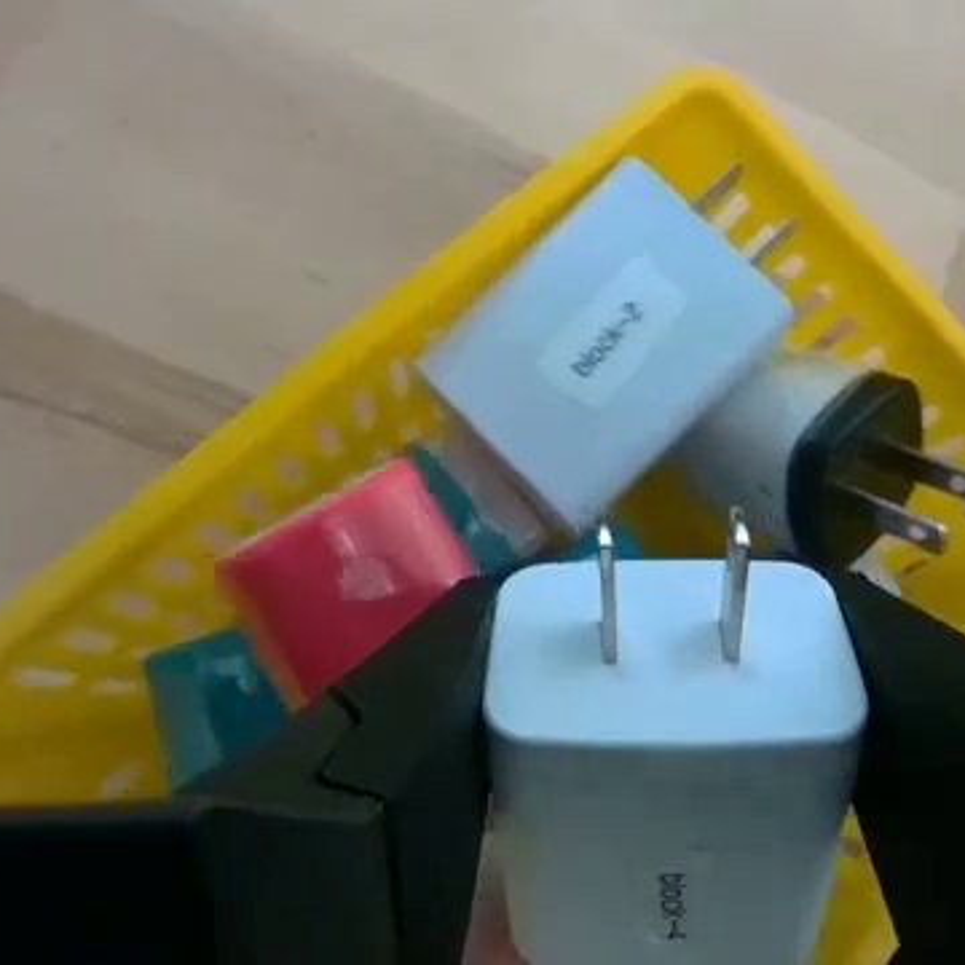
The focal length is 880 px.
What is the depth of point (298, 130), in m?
0.178
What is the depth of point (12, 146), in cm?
16.4
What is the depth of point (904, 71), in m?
0.218
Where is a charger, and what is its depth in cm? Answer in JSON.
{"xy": [674, 706], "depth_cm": 8.2}
